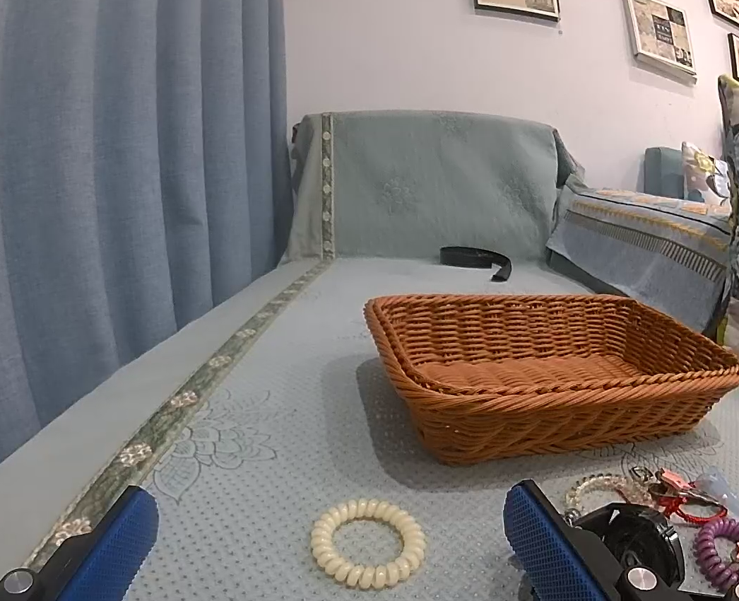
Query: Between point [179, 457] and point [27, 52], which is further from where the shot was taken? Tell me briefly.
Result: Comparing how far point [27, 52] and point [179, 457] are from the camera, the farther is point [27, 52].
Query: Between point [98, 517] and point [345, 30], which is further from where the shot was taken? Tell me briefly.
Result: Comparing how far point [345, 30] and point [98, 517] are from the camera, the farther is point [345, 30].
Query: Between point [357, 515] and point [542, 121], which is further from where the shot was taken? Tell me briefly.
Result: Comparing how far point [542, 121] and point [357, 515] are from the camera, the farther is point [542, 121].
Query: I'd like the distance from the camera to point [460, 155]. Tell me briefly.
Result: Along the camera's viewing axis, point [460, 155] is 118.7 cm out.
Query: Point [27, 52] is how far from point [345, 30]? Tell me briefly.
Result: Taking depth into account, point [345, 30] and point [27, 52] are 116.1 cm apart.
